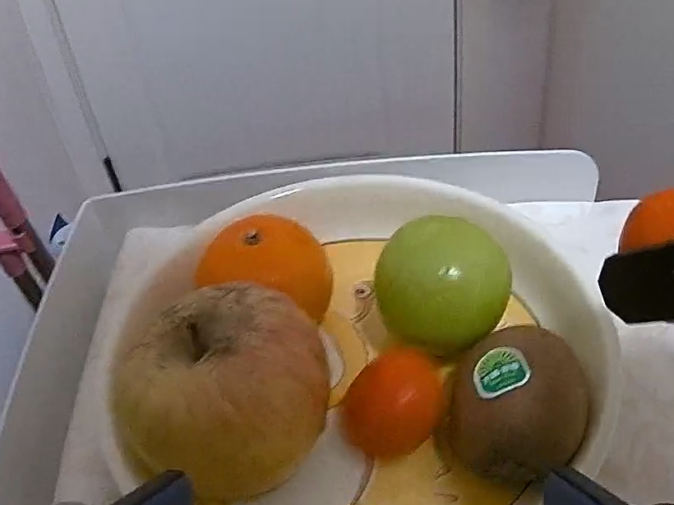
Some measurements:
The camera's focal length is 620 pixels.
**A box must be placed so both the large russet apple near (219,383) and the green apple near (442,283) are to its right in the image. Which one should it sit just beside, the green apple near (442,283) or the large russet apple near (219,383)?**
the large russet apple

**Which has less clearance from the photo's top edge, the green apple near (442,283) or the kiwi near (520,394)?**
the green apple

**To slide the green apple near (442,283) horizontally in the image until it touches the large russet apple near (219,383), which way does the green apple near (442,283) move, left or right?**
left

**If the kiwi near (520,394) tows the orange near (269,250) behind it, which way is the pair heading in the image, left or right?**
right

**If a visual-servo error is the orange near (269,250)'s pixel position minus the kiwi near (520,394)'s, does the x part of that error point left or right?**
left

